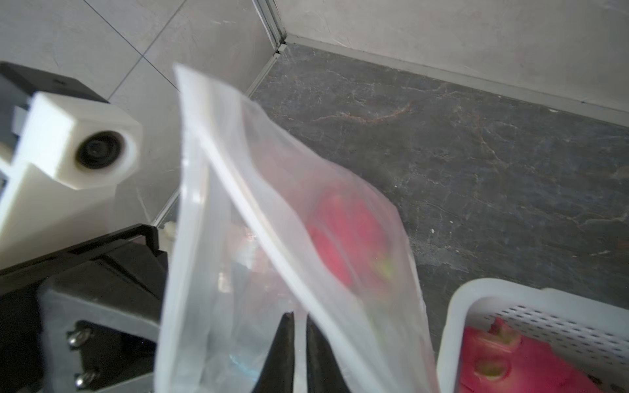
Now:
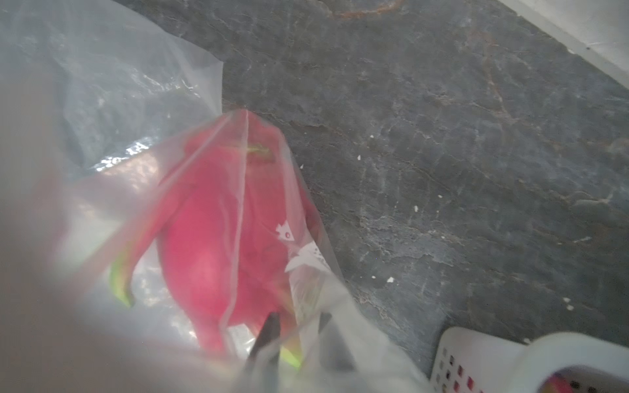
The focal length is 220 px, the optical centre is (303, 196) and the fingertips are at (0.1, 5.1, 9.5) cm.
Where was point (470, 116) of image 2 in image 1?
[469, 166]
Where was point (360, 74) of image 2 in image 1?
[385, 151]
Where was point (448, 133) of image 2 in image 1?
[452, 179]
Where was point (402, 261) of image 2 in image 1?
[425, 268]
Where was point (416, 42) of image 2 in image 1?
[422, 127]
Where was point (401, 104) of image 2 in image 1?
[415, 165]
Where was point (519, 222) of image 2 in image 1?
[527, 239]
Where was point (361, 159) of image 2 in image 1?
[389, 201]
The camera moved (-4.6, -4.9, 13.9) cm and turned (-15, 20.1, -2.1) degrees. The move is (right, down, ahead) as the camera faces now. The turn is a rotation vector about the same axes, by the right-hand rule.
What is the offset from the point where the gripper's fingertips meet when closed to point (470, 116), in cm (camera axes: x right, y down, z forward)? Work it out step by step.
Match in image 1: (469, 166)
Lens distortion: small
With the camera's turn undone = (469, 166) rotated by (15, -20.1, 2.1) degrees = (378, 118)
Parallax in x = 378 - 470 = -92 px
Pixels from centre = 378 - 303 = 75 px
Depth = (focal length · move right - pixels from centre · move ahead) / parallax = (220 · (-4.6) - 75 · 13.9) / (-92) = (-1012 - 1042.5) / (-92) = -2054.5 / (-92) = 22.3 cm
Right of the camera ≈ 17.0 cm
Down from the camera ≈ -7.6 cm
Offset = (right, down, depth) - fingertips = (17.0, -7.6, 22.3) - (0.1, 5.1, 9.5) = (16.9, -12.7, 12.8) cm
Would closing now pinch that exact spot? no
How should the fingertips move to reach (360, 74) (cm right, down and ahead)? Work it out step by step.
Match in image 1: (385, 151)
Lens distortion: small
With the camera's turn undone = (385, 151) rotated by (15, -20.1, 2.1) degrees = (310, 93)
Parallax in x = 310 - 360 = -50 px
Pixels from centre = 310 - 303 = 7 px
Depth = (focal length · move right - pixels from centre · move ahead) / parallax = (220 · (-4.6) - 7 · 13.9) / (-50) = (-1012 - 97.3) / (-50) = -1109.3 / (-50) = 22.2 cm
Right of the camera ≈ 5.8 cm
Down from the camera ≈ -11.5 cm
Offset = (right, down, depth) - fingertips = (5.8, -11.5, 22.2) - (0.1, 5.1, 9.5) = (5.7, -16.6, 12.7) cm
Would closing now pinch that exact spot? no
